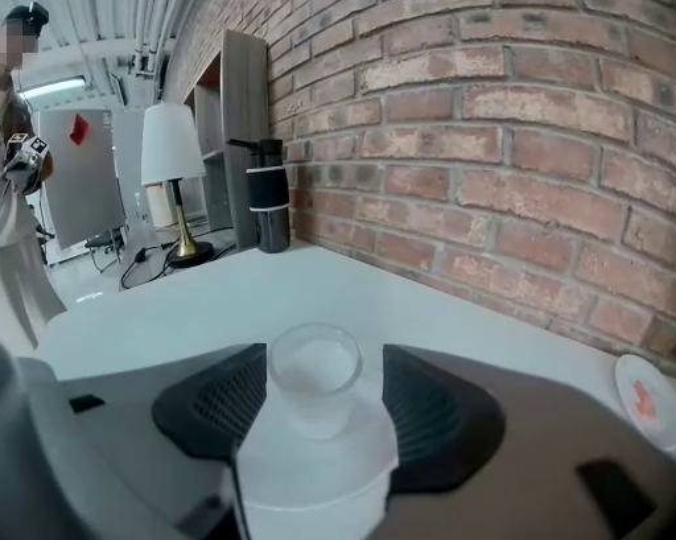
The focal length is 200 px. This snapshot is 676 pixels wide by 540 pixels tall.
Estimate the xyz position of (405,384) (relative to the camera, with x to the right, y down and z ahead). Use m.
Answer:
(0.031, 0.052, 0.083)

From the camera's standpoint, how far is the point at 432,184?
0.896 ft

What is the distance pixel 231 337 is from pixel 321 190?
0.344 metres

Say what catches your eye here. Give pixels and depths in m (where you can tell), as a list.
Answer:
- cup [316, 372]: 0.180 m
- dish [316, 486]

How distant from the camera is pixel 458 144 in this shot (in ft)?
0.739

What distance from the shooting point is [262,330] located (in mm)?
244

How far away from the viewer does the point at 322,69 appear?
29.3 cm

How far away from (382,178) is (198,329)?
1.213 feet

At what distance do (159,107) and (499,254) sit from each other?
685 millimetres

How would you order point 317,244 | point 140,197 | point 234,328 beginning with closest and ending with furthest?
point 234,328 < point 317,244 < point 140,197

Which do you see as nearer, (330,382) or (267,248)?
(330,382)

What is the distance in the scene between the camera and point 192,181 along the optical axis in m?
0.930

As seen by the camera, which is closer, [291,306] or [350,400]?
[350,400]

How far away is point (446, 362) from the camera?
7.6cm

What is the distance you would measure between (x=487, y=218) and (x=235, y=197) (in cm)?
53.7

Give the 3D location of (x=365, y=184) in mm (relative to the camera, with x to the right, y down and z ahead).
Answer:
(52, -158, 348)

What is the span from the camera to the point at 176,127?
11.13 inches

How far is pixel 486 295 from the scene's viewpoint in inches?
10.84
